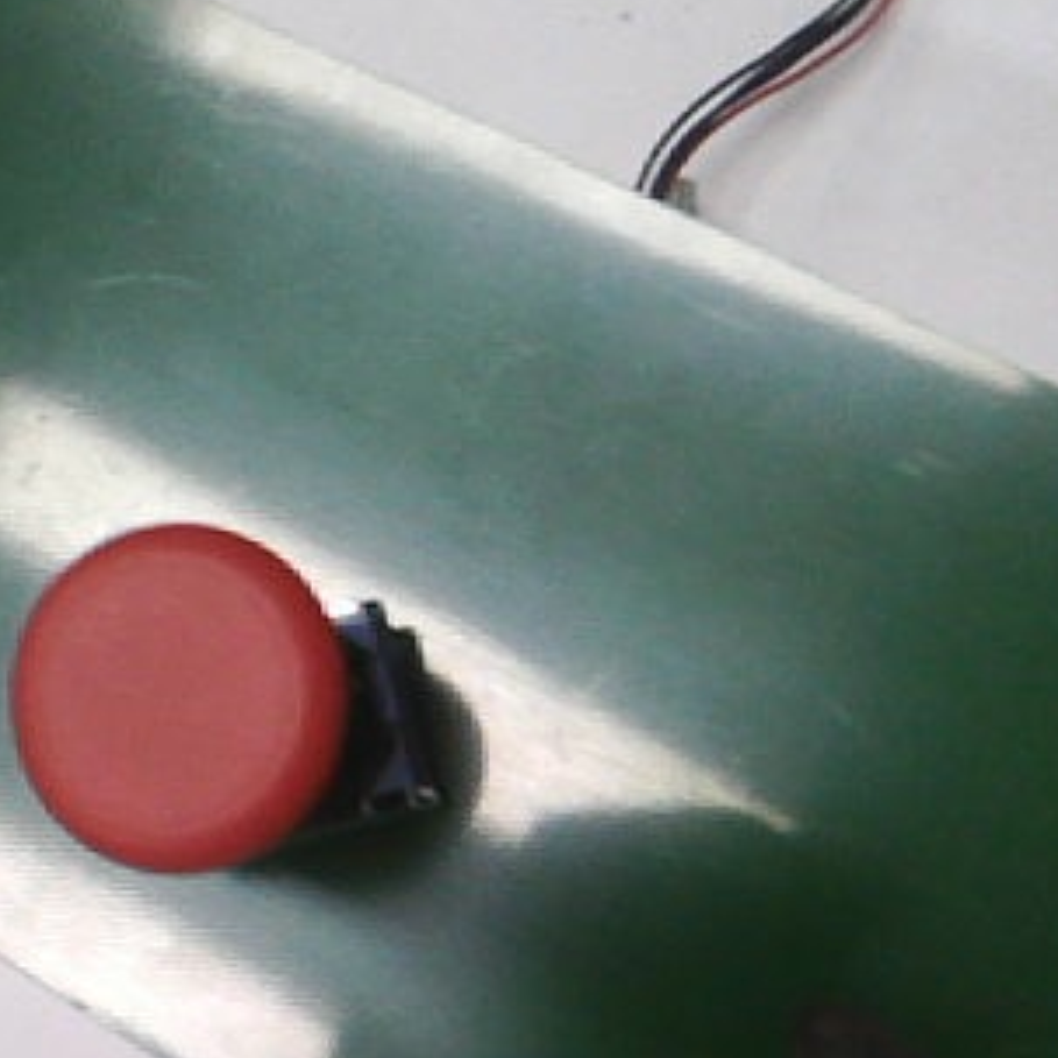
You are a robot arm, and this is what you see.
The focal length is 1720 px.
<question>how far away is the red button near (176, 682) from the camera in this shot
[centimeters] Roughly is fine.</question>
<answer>18 centimeters</answer>
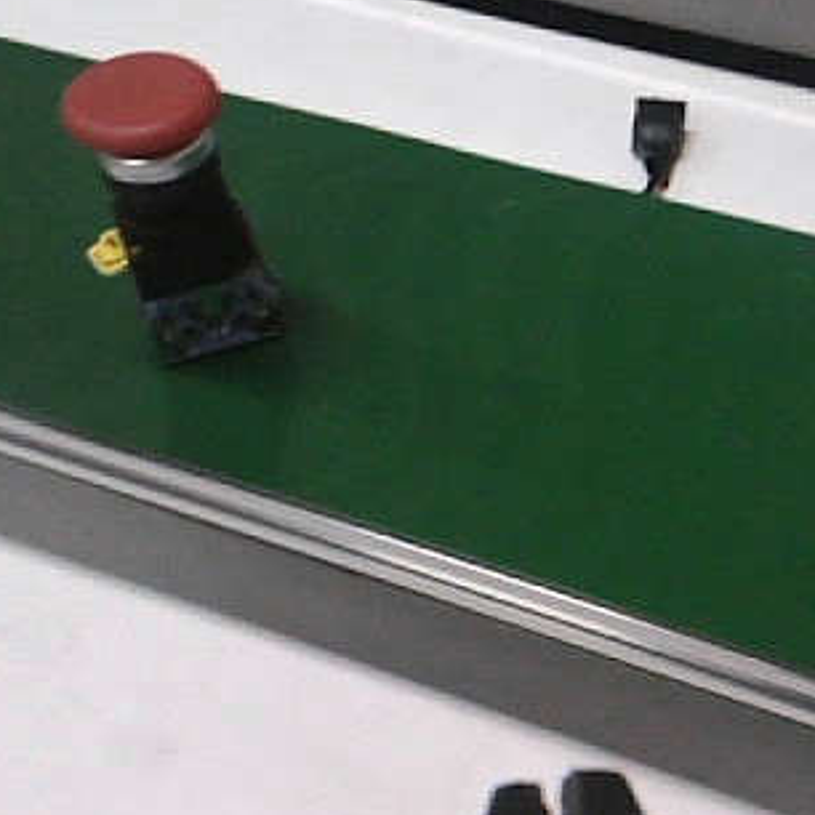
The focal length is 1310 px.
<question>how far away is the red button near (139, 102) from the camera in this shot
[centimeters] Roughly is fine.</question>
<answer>30 centimeters</answer>
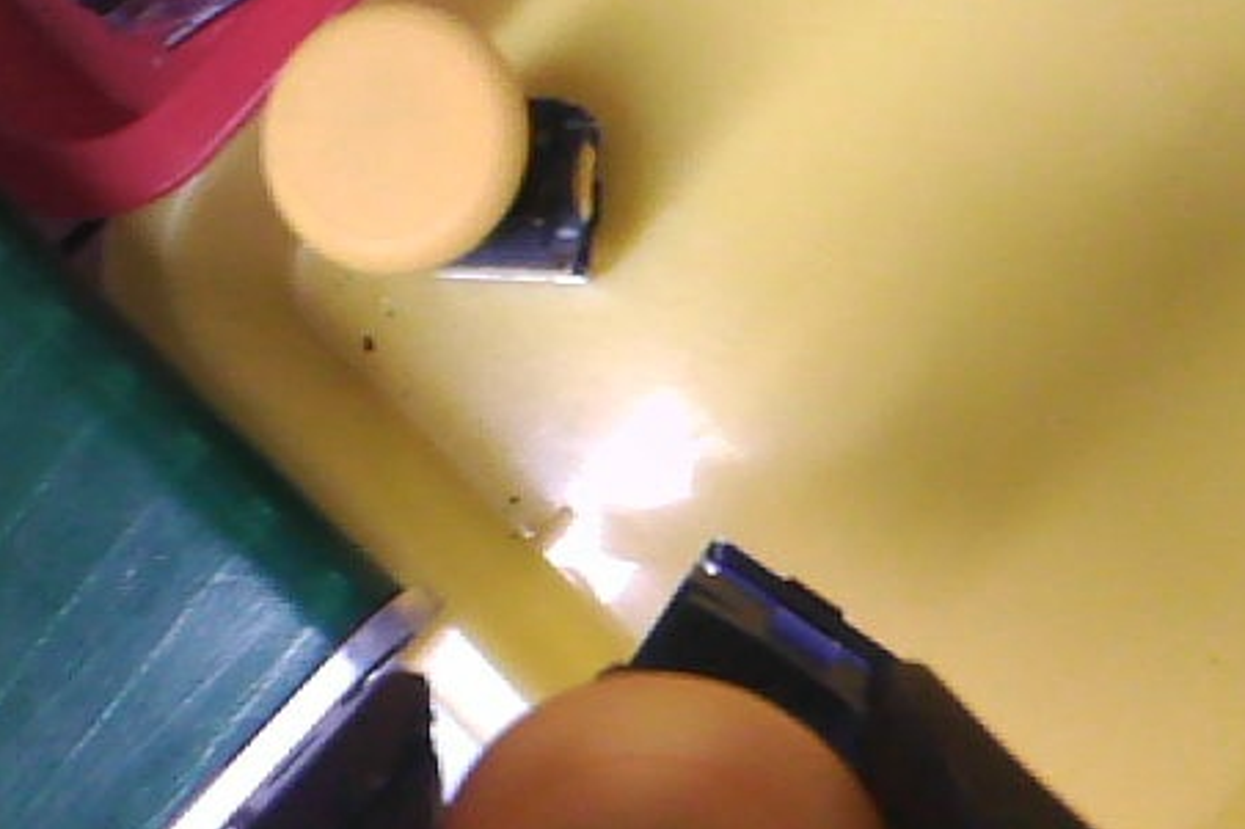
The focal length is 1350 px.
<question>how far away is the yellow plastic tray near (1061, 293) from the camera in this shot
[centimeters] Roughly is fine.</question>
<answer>25 centimeters</answer>
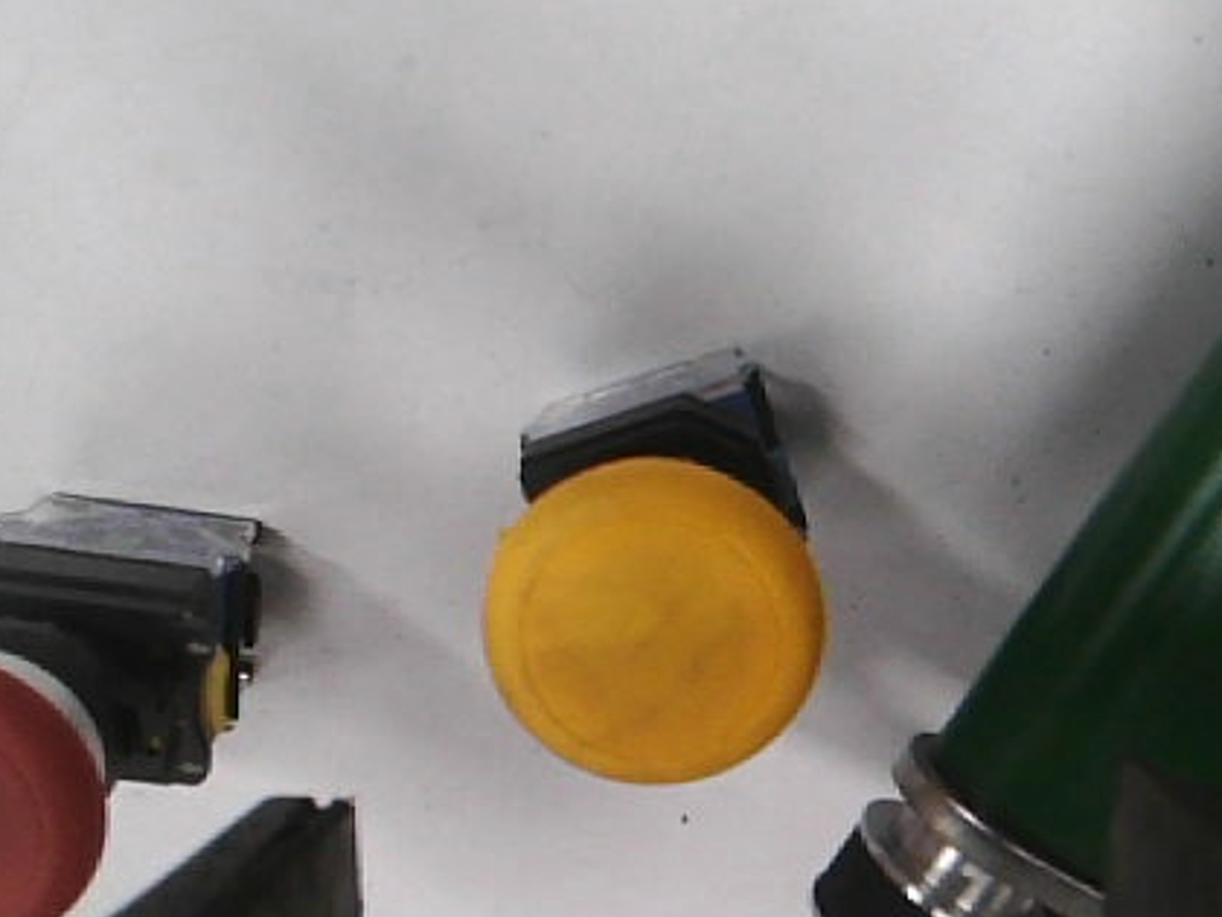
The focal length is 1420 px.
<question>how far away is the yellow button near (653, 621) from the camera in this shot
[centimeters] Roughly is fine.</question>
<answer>16 centimeters</answer>
